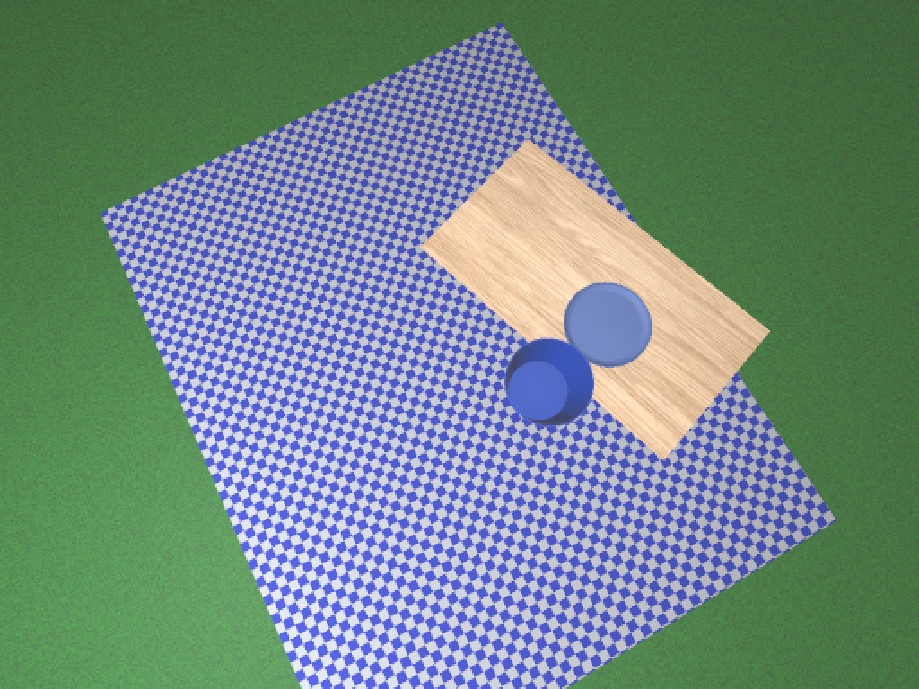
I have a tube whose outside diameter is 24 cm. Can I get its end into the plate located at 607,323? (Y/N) N
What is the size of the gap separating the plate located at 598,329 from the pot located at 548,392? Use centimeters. 4
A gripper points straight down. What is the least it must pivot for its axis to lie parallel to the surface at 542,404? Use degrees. 90
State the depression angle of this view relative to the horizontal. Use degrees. 78
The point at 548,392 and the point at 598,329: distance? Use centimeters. 16
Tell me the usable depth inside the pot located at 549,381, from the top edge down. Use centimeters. 13
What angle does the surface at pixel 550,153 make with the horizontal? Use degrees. 1
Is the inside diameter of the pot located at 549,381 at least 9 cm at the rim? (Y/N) Y
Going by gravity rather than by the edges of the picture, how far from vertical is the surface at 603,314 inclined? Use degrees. 90
